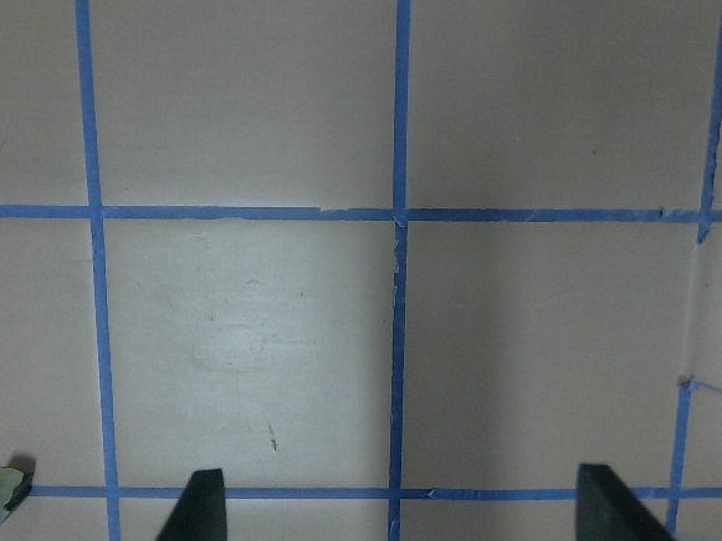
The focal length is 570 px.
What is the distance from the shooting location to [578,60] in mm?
436

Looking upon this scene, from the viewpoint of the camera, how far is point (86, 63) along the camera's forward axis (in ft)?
1.408

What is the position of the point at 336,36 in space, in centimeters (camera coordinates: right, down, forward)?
(-1.9, -17.5, 43.0)

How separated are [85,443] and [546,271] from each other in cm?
40.7

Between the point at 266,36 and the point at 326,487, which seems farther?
the point at 326,487

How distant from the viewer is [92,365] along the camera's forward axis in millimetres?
469

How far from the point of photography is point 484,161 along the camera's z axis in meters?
0.447

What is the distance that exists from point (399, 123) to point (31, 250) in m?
0.306

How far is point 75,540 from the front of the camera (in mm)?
495

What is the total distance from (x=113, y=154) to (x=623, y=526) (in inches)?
16.87

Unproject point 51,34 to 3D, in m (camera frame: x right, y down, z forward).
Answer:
(-0.231, -0.177, 0.425)

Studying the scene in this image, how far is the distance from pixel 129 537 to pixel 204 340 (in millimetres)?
192

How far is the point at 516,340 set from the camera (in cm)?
47.2

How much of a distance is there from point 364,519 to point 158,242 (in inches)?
11.47

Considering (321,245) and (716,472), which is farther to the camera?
(716,472)

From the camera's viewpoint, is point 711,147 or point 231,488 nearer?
point 711,147

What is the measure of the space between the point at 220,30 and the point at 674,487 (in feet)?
1.732

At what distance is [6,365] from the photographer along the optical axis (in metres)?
0.467

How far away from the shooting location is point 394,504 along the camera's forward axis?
0.495 metres

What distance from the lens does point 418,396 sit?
47.9cm

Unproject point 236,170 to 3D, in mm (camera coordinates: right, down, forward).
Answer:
(-96, -78, 445)
